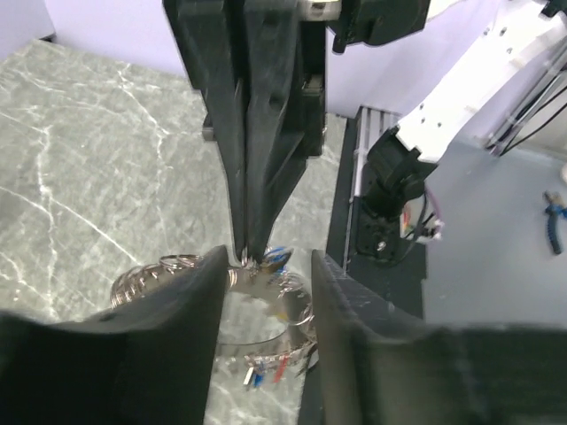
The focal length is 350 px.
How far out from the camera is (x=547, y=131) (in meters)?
0.709

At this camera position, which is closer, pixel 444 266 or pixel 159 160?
pixel 444 266

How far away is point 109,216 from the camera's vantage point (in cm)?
50.5

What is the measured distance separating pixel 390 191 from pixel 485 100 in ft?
0.537

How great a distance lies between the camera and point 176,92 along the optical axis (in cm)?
70.7

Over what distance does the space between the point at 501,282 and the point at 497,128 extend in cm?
35.9

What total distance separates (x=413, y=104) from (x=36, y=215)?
72.5 centimetres

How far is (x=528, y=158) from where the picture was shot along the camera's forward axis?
0.745m

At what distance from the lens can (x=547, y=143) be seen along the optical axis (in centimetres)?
74.2

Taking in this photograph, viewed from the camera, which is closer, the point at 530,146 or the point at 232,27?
the point at 232,27

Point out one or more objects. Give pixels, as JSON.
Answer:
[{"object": "tiny colour-headed key", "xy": [264, 370]}]

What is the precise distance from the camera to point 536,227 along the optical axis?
61.8cm

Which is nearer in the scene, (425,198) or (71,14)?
(425,198)

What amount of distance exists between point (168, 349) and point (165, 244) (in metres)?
0.445

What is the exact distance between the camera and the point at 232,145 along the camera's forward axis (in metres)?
0.163

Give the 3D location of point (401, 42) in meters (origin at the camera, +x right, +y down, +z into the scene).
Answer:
(0.227, -0.326, 0.653)

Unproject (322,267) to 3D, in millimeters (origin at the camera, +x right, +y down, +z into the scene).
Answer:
(14, 18, 121)

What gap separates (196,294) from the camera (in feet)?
0.309
